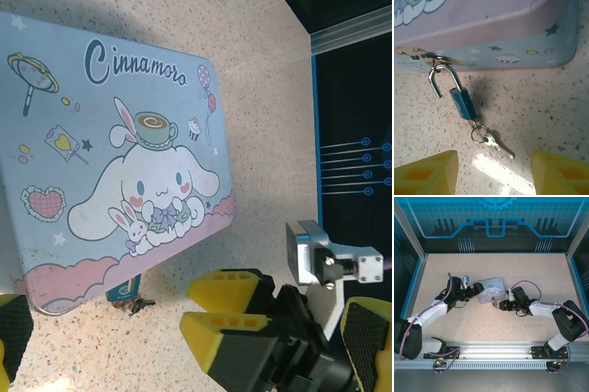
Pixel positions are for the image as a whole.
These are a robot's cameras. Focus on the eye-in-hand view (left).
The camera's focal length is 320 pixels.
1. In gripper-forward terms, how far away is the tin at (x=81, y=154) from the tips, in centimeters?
~7.5cm
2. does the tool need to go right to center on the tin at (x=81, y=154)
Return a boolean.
false
